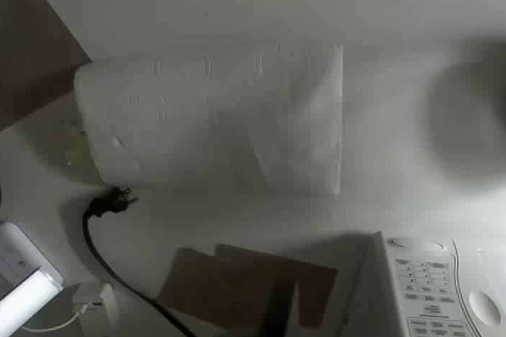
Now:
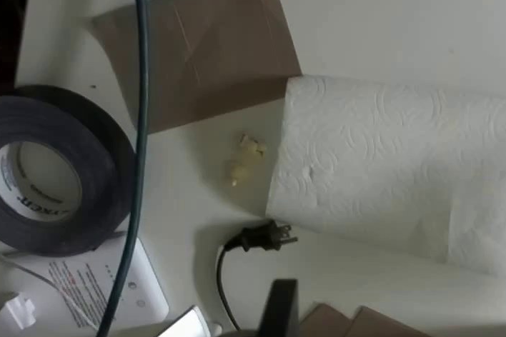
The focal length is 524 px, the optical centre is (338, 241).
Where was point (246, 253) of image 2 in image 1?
[100, 218]
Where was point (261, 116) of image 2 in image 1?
[71, 102]
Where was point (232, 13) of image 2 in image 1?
[14, 22]
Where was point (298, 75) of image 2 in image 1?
[87, 62]
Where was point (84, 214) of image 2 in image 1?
out of view
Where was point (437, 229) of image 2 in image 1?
[249, 166]
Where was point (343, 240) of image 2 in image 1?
[180, 191]
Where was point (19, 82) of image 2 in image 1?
out of view
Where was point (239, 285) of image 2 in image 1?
[111, 247]
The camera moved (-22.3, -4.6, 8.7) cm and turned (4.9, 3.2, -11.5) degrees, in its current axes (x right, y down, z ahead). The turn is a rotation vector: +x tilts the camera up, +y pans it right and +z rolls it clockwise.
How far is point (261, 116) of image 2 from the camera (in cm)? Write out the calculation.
Same point in image 1: (71, 102)
Lens distortion: small
With the camera's turn undone = (71, 102) rotated by (-4.9, -3.2, 11.5) degrees = (69, 92)
Disparity in x = 69 - 261 = -192 px
Pixels from centre = 69 - 338 = -269 px
Depth = (focal length * move right - pixels from centre * move ahead) / disparity = (524 * (-22.3) - (-269) * 8.7) / (-192) = (-11685.2 - (-2340.3)) / (-192) = -9344.9 / (-192) = 48.7 cm
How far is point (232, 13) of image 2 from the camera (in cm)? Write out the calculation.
Same point in image 1: (14, 22)
Lens distortion: small
With the camera's turn undone = (14, 22) rotated by (-4.9, -3.2, 11.5) degrees = (32, 4)
Disparity in x = 32 - 232 = -200 px
Pixels from centre = 32 - 338 = -306 px
Depth = (focal length * move right - pixels from centre * move ahead) / disparity = (524 * (-22.3) - (-306) * 8.7) / (-200) = (-11685.2 - (-2662.2)) / (-200) = -9023 / (-200) = 45.1 cm
